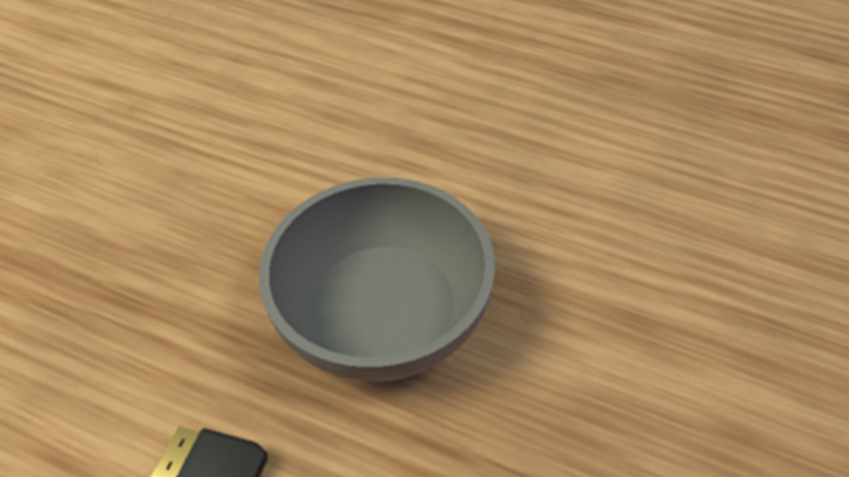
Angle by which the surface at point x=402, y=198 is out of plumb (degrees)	8
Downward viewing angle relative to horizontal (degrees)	51
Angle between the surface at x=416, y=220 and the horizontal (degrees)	63
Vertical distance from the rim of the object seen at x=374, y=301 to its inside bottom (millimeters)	35
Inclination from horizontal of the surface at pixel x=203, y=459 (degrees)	0
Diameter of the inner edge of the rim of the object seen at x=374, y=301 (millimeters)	105
